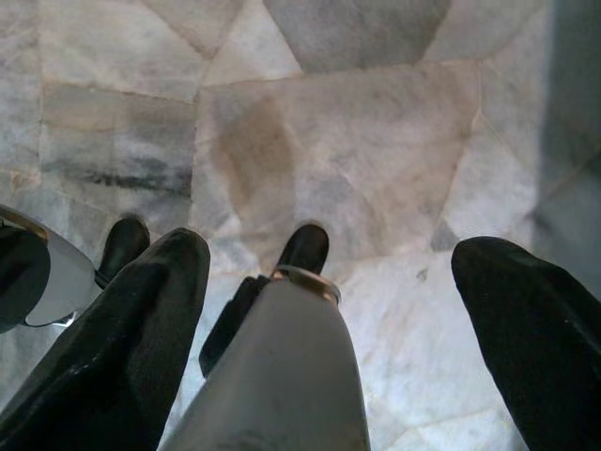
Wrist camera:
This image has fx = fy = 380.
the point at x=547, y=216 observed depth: 63.7 cm.
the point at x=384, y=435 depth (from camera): 63.4 cm.
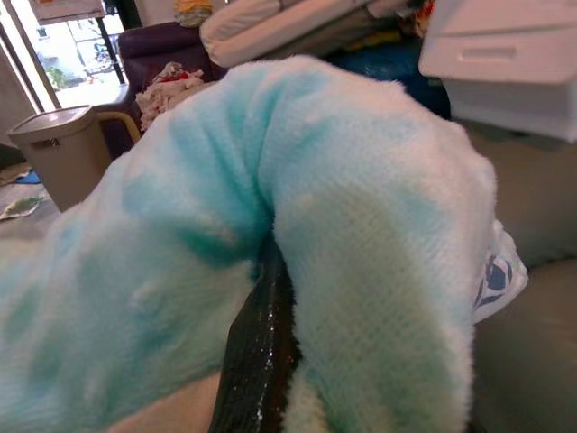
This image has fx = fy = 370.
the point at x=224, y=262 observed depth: 9.1 cm.
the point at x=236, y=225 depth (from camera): 9.0 cm.
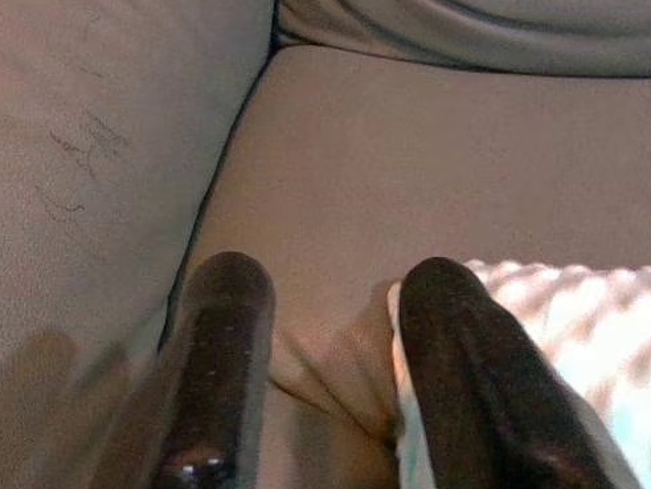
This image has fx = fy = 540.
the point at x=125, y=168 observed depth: 24.4 cm.
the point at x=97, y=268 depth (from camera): 22.4 cm.
